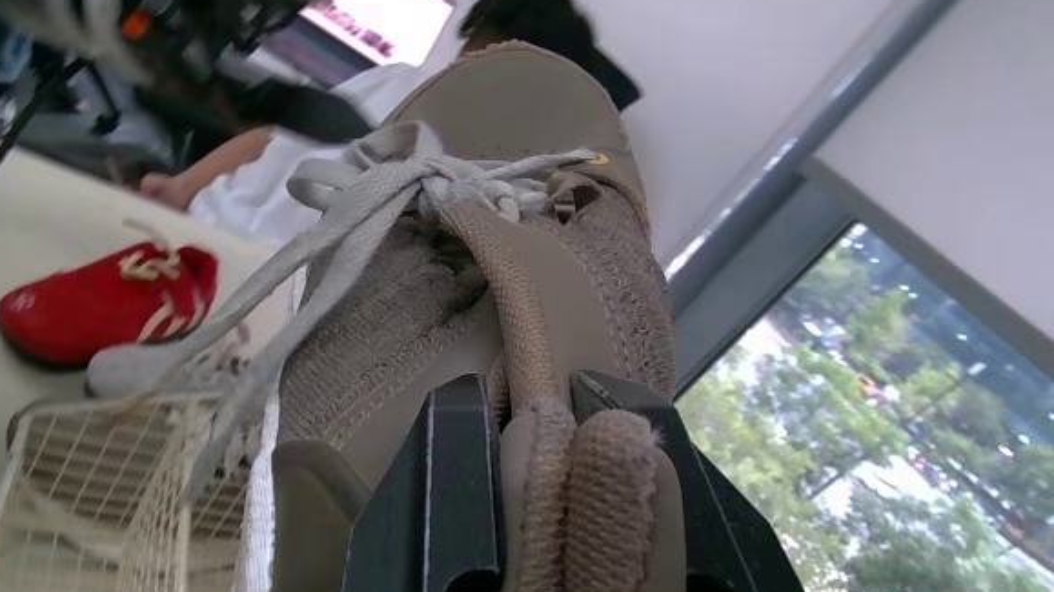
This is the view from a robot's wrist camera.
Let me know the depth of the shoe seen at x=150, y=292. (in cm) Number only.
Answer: 49.6
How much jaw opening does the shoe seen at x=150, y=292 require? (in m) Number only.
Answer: 0.062
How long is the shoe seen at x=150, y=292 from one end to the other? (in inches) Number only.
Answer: 5.9
